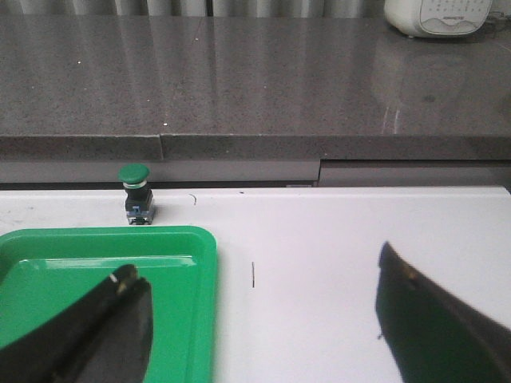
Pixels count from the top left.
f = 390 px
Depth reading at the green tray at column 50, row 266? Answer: It's roughly 0.461 metres from the lens.
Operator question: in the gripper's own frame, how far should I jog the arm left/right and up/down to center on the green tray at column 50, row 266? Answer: Go 0.241 metres to the left and 0.183 metres down.
